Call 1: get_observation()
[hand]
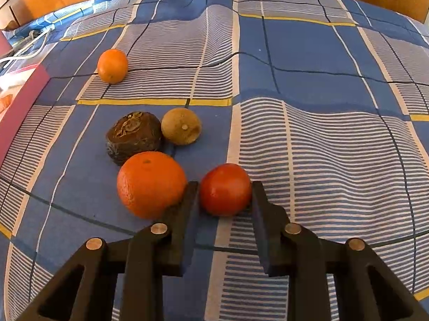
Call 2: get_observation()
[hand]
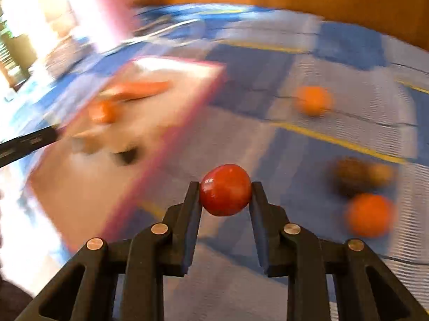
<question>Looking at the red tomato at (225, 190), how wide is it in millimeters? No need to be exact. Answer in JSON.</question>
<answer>{"estimate_mm": 27}</answer>
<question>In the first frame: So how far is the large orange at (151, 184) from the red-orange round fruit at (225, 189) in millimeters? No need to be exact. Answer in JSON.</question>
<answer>{"estimate_mm": 37}</answer>
